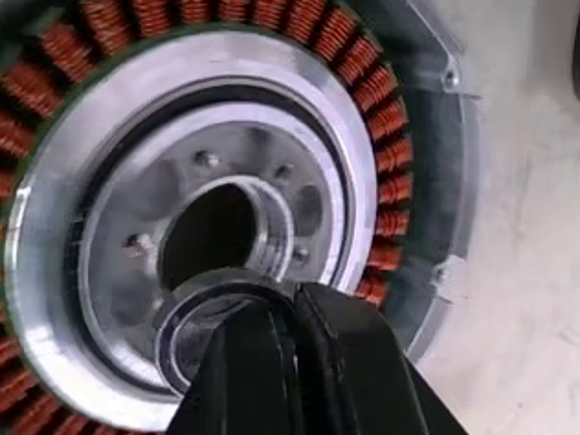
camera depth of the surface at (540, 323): 21.2 centimeters
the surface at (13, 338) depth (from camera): 9.5 centimeters
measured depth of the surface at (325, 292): 9.1 centimeters
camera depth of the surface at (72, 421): 10.3 centimeters
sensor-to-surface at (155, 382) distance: 11.0 centimeters
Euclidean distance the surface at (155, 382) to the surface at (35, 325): 2.2 centimeters
